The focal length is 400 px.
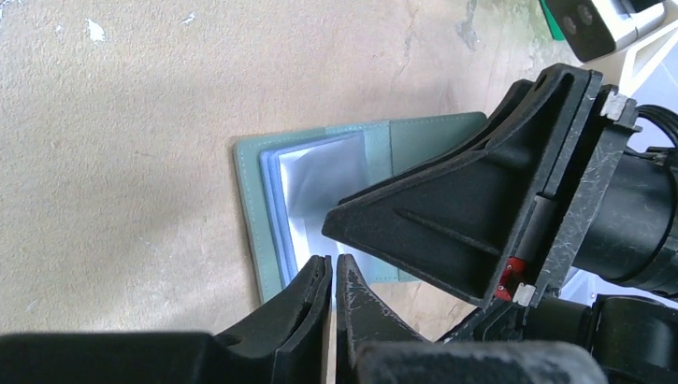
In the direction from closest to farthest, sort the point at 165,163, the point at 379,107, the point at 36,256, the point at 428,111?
1. the point at 36,256
2. the point at 165,163
3. the point at 379,107
4. the point at 428,111

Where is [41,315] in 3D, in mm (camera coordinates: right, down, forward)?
(-105, 44, 144)

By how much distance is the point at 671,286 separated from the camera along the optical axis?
163mm

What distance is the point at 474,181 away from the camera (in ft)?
0.527

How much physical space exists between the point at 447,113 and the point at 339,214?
169 mm

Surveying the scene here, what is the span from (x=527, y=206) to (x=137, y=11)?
168 millimetres

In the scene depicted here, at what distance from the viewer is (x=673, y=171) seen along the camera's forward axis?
0.537 ft

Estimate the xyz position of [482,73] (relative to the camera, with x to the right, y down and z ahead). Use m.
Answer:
(0.125, -0.103, 0.346)

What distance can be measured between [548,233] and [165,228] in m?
0.157

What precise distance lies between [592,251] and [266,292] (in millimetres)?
152

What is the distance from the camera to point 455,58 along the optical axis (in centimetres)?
31.4

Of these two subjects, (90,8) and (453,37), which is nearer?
(90,8)

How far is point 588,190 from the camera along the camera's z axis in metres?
0.147

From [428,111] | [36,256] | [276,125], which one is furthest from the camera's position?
[428,111]

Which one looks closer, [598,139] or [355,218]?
[598,139]

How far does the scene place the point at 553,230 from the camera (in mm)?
154

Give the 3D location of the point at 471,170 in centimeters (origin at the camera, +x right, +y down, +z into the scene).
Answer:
(5.4, -0.9, 16.0)

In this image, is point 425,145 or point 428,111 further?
point 428,111

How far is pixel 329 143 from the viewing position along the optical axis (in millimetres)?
216

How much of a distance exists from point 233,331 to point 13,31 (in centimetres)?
12.8

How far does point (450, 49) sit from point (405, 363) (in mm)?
315

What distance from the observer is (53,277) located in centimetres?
14.5

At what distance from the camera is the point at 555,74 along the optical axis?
14.5cm
